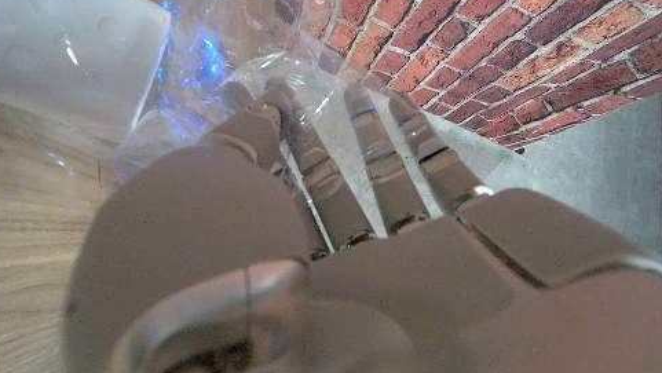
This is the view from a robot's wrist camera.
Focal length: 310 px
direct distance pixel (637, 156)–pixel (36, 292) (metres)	1.688
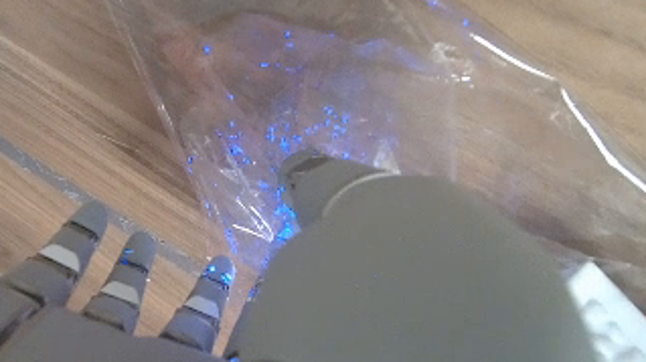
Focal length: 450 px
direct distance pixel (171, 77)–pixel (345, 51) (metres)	0.075
